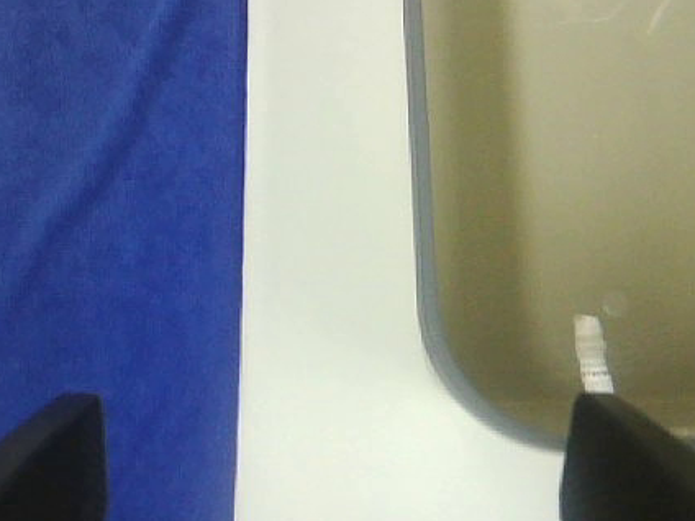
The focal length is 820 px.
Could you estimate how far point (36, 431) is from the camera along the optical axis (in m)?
0.102

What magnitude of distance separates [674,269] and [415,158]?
0.530ft

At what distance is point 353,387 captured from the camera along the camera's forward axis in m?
0.463

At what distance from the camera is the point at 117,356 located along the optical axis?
18.46 inches

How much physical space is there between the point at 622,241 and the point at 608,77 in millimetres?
101

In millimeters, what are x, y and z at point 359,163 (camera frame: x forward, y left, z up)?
(487, -7, 58)

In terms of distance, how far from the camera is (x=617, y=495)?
0.103 metres

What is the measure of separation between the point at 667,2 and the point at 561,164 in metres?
0.123

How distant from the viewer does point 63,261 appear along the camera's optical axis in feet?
1.573

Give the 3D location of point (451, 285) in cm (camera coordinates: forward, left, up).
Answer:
(47.6, -6.0, -1.5)

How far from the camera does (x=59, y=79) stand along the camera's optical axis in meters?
0.499

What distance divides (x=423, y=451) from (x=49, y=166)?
0.276 metres

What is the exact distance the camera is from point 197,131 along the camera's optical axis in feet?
1.613

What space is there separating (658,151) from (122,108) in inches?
12.66

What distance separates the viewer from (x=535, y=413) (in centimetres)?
44.3

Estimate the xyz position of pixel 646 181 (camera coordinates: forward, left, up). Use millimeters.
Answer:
(487, -176, 47)

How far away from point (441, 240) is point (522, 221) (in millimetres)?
48

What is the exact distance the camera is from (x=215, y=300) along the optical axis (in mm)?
474
